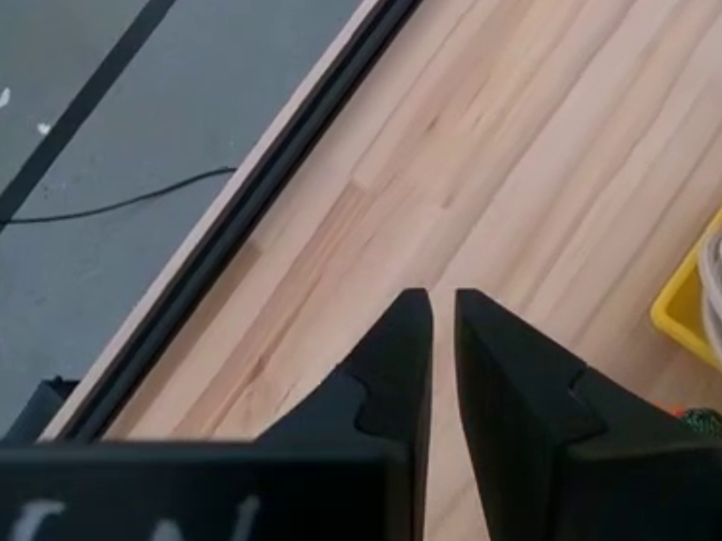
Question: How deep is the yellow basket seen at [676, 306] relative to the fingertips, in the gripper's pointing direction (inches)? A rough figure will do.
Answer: 9

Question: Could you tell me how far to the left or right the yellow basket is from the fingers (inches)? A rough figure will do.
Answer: right by 6

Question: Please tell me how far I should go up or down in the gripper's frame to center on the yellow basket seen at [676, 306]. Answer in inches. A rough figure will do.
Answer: down by 5

